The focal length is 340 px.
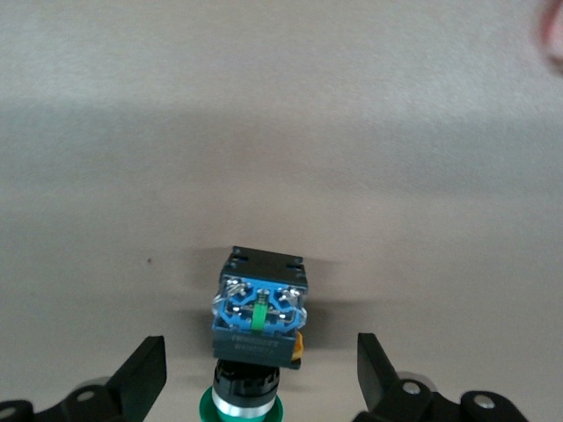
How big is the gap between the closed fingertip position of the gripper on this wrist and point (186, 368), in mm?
43

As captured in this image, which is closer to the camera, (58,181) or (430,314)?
(58,181)

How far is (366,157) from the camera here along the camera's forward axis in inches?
5.64

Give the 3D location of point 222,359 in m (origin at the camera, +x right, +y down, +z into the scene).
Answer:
(-0.026, 0.059, 0.140)

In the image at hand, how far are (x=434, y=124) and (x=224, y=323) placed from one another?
118mm

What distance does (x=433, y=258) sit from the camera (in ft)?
0.517

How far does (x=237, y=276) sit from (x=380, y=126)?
3.28 inches

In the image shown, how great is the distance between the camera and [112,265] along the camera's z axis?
15.5cm

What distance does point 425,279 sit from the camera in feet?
0.527

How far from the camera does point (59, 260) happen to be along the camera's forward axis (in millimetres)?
153

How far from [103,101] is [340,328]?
0.146 meters

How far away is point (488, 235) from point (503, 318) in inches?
1.84

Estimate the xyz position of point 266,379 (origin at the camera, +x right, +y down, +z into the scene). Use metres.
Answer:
(-0.008, 0.071, 0.146)

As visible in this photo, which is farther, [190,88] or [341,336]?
[341,336]

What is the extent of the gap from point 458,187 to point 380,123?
46mm

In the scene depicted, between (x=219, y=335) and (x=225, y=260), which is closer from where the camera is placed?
(x=219, y=335)

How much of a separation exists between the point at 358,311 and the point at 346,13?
0.129 metres

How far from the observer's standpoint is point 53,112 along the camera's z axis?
135 millimetres

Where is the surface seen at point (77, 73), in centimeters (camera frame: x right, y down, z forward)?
(-8.0, -5.5, 13.1)

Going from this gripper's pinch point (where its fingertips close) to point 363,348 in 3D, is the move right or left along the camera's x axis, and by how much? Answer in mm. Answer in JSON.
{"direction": "right", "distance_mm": 43}

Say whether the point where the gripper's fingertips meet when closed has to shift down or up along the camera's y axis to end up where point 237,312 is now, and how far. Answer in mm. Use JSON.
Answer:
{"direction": "up", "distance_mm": 24}

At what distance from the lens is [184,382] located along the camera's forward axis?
0.575 ft

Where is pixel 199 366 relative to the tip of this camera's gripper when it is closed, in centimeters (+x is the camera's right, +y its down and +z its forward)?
(-3.3, 1.5, 0.8)

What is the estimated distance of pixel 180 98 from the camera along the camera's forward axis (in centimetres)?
13.5

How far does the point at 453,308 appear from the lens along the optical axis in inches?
6.51
